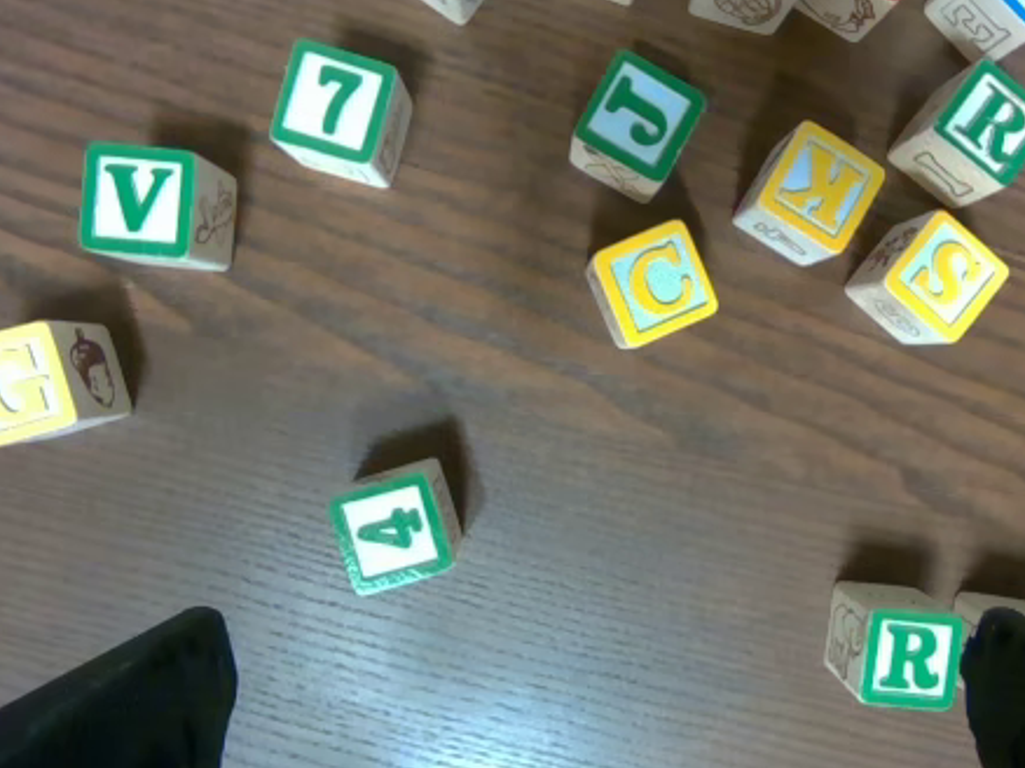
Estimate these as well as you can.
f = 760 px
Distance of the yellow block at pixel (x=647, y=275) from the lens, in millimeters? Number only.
222
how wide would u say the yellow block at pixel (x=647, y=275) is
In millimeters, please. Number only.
31
